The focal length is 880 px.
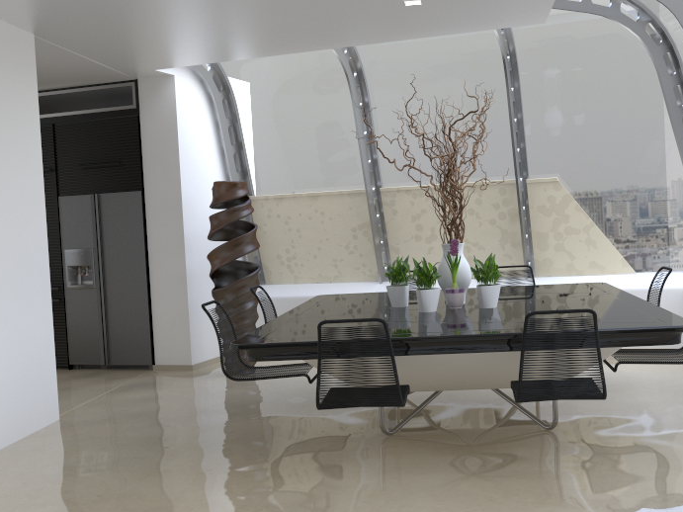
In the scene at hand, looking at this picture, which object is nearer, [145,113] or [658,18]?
[658,18]

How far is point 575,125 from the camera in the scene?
8.33 metres

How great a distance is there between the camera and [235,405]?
6.90 metres

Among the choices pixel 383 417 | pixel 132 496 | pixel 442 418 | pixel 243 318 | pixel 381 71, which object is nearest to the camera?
pixel 132 496

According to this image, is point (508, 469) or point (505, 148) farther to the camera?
point (505, 148)

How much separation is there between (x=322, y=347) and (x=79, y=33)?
3.70m

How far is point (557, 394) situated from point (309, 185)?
5.51 meters

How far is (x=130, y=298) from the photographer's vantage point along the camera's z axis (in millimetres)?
8964

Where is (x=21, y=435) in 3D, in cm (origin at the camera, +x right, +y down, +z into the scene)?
(-221, 124, 623)

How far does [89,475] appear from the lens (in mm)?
5150

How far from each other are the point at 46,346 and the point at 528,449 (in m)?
3.66

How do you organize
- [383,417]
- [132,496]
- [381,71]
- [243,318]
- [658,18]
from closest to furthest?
[132,496] → [383,417] → [658,18] → [243,318] → [381,71]

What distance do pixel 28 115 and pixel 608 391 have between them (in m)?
4.76

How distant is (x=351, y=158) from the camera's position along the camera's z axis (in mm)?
9248

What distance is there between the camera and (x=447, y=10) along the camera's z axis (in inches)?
252

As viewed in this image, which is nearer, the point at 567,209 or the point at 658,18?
the point at 658,18

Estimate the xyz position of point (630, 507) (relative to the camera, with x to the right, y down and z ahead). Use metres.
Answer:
(1.33, 1.16, 3.97)

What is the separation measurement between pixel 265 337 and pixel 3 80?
284cm

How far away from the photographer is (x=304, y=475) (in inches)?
191

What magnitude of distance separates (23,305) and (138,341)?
267 centimetres

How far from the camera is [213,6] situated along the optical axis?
606 centimetres

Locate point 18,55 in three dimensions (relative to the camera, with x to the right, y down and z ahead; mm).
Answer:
(-2312, -1436, 6445)

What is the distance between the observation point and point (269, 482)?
476 cm
